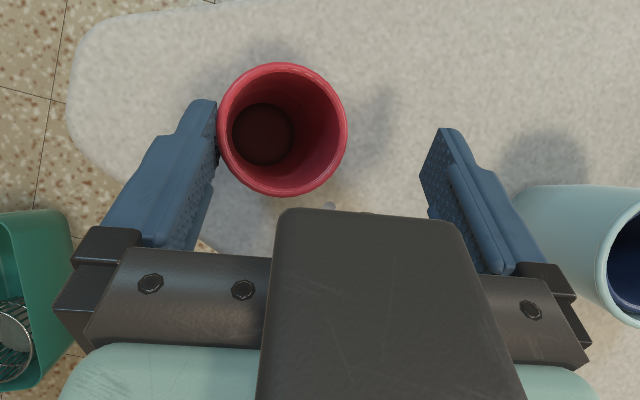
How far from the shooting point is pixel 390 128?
23.5 cm

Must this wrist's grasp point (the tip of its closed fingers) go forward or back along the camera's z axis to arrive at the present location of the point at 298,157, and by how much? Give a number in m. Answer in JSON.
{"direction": "forward", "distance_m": 0.052}

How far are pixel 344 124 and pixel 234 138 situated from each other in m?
0.090

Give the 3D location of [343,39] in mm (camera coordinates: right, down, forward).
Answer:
(15, -105, 224)

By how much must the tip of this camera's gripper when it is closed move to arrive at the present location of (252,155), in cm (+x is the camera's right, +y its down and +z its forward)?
(-4.6, -0.2, 6.5)

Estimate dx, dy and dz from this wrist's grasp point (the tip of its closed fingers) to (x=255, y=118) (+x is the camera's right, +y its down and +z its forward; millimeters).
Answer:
(-44, -25, 62)

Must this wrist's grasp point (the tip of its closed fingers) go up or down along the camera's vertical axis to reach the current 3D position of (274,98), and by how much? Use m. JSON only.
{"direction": "up", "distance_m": 0.034}

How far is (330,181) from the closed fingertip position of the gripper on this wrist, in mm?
82

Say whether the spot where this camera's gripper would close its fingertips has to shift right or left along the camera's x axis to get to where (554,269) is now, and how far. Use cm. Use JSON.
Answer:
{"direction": "right", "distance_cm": 6.2}

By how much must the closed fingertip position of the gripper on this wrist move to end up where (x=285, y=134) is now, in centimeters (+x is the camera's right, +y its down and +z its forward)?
(-2.5, -1.6, 6.9)

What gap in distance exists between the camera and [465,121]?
238mm

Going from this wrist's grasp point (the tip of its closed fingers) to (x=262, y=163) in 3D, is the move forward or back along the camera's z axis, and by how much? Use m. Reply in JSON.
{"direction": "forward", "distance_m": 0.068}

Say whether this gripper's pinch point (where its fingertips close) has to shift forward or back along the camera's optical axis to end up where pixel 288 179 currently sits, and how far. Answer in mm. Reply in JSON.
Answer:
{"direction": "forward", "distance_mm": 23}

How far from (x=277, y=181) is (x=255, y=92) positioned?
0.169 ft

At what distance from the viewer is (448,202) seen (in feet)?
0.441

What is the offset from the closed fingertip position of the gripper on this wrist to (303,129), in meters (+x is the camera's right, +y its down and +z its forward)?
(-0.013, -0.016, 0.054)

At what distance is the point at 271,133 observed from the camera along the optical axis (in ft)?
0.729

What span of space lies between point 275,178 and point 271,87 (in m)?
0.048

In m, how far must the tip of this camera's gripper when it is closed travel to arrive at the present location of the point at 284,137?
0.075

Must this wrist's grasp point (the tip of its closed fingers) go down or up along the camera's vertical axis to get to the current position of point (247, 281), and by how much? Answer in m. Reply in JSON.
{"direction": "down", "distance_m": 0.043}
